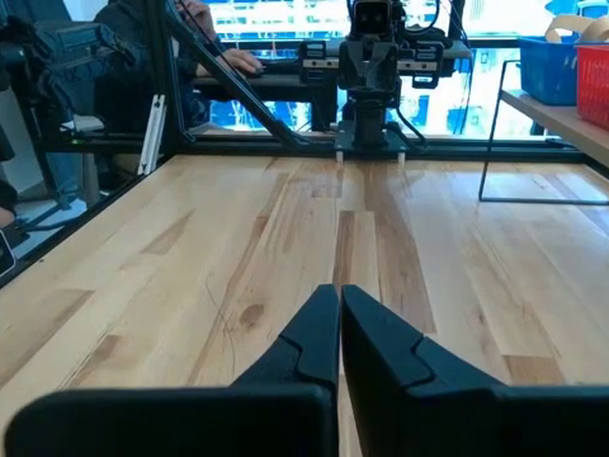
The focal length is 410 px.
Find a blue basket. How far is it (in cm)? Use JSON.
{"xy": [547, 57], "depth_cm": 40.8}
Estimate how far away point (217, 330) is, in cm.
31.9
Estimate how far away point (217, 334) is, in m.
0.315
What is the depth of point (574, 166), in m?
0.645
